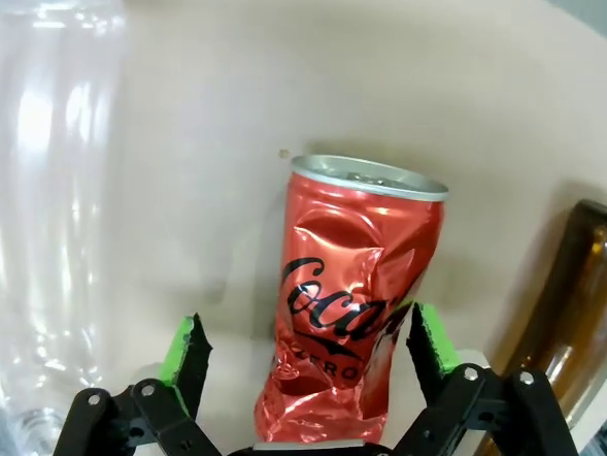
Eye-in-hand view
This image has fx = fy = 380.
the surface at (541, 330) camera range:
12.9 cm
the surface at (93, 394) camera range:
8.6 cm
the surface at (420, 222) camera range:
10.5 cm
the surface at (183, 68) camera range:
12.8 cm
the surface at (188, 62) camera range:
12.8 cm
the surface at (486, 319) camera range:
14.8 cm
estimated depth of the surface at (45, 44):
11.6 cm
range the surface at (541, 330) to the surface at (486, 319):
2.6 cm
